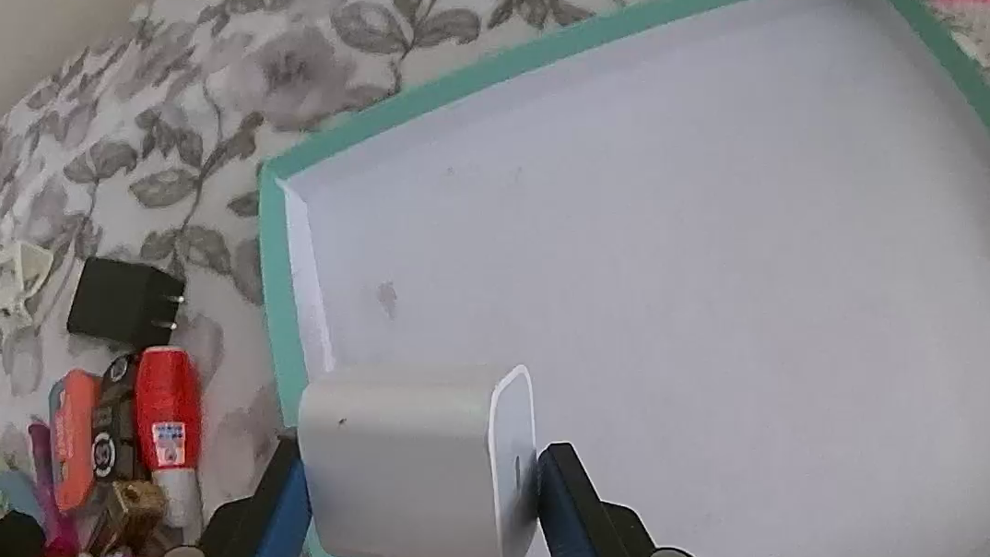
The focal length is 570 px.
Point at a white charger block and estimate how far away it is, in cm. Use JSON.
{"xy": [421, 459], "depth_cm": 9.5}
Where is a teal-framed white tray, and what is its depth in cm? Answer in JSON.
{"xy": [785, 355], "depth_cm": 15.3}
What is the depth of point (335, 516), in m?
0.10
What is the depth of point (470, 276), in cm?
20.3
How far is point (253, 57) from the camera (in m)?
0.28
